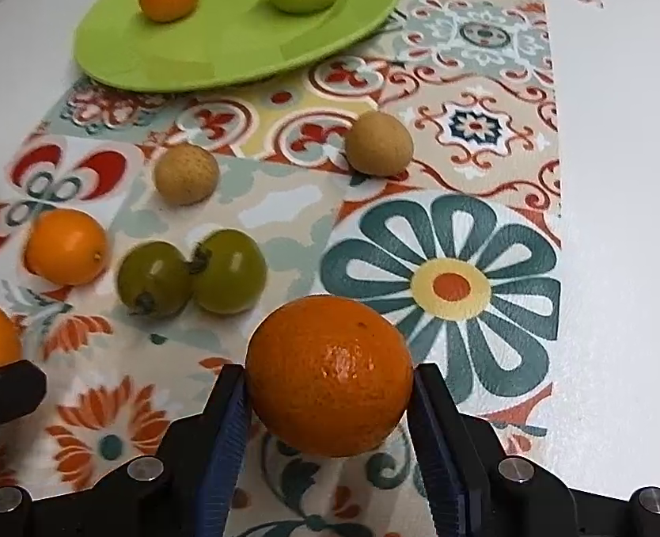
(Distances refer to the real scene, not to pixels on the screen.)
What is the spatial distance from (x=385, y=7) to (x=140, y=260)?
195 millimetres

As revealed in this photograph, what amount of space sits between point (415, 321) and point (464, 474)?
3.78 inches

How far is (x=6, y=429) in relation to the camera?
0.155m

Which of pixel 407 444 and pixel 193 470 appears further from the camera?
pixel 407 444

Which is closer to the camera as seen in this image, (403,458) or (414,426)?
(414,426)

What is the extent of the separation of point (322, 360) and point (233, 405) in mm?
22

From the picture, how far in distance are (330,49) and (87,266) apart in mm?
155

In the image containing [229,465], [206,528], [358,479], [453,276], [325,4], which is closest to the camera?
[206,528]

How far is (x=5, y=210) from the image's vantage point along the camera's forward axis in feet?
0.710

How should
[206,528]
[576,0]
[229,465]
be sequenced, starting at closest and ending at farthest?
1. [206,528]
2. [229,465]
3. [576,0]

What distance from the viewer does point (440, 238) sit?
0.621 feet

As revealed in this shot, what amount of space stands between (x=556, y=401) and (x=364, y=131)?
0.420 feet

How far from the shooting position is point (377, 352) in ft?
0.341

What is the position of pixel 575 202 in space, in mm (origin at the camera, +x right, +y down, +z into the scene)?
(109, -28, 195)

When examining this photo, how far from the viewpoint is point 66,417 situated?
0.158 metres

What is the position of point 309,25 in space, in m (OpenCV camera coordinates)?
(-0.012, -0.146, 0.270)

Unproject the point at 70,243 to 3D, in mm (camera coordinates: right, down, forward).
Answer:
(-101, -9, 170)

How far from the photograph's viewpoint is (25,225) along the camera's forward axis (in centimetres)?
20.9

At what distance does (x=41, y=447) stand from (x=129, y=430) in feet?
0.128

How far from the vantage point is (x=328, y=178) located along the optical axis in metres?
0.210

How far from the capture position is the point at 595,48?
0.853 ft

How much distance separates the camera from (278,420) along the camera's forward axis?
0.106 metres

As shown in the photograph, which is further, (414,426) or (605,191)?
(605,191)
